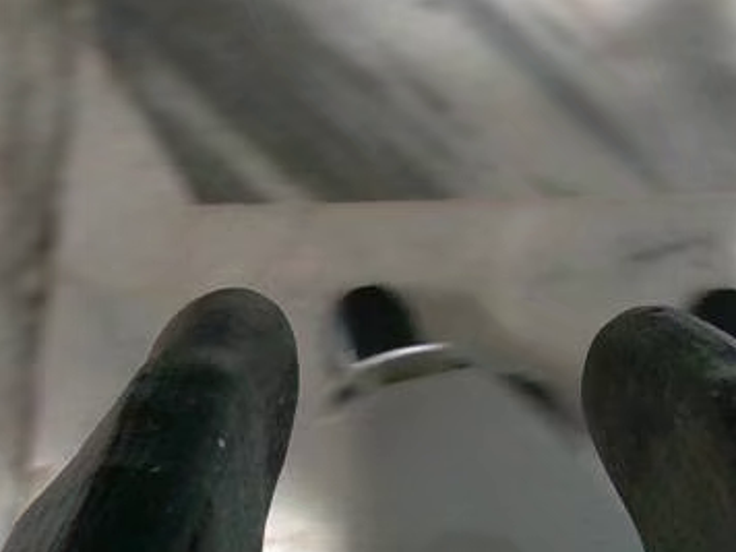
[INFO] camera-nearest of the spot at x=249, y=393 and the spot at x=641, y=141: spot at x=249, y=393
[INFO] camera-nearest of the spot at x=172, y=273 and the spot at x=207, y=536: spot at x=207, y=536
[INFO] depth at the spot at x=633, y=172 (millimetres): 651
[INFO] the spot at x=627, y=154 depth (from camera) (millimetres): 650
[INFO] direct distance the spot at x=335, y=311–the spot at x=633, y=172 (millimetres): 255
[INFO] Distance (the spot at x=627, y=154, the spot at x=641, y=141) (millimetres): 15
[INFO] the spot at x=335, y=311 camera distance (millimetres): 632
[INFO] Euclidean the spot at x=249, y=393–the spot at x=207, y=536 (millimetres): 17
